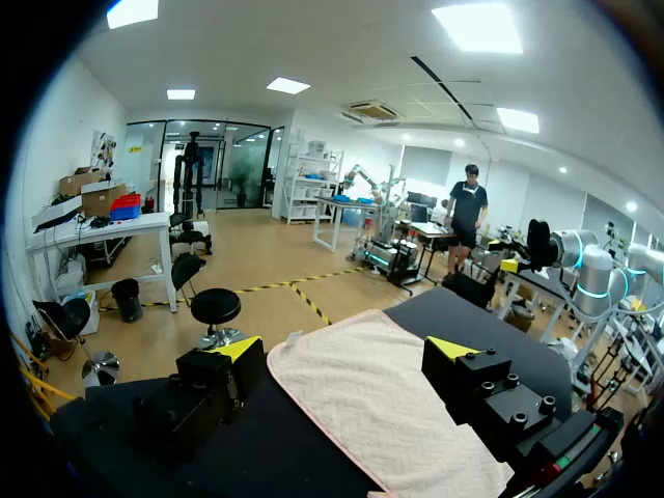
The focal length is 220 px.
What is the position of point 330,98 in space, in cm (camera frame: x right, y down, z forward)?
(-14.7, -230.7, 257.7)

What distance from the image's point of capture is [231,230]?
298.3 centimetres

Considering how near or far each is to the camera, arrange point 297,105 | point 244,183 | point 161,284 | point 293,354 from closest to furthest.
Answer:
point 293,354 → point 161,284 → point 297,105 → point 244,183

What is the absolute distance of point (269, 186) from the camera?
411.6cm

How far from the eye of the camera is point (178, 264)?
87.7cm

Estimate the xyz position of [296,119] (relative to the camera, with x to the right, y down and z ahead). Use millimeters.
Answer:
(-745, -2309, 3123)

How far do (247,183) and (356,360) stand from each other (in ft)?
14.252

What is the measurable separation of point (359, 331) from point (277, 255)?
86.39 inches

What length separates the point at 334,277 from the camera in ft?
7.584

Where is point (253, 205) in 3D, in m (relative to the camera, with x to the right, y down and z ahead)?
(-1.792, -1.057, 4.206)

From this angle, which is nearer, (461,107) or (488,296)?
(488,296)

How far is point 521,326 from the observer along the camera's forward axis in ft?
5.046

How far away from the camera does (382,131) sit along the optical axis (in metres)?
3.682

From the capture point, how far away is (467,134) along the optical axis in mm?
2597

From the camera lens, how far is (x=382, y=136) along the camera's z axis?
4011 millimetres

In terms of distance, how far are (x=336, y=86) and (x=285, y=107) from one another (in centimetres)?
123.4

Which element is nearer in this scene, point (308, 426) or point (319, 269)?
point (308, 426)

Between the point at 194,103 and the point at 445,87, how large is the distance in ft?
12.227

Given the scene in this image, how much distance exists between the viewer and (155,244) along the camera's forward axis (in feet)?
6.620

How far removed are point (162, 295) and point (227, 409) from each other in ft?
6.235

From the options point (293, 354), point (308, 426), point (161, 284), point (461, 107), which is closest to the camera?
point (308, 426)

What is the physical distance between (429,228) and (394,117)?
2.123 meters
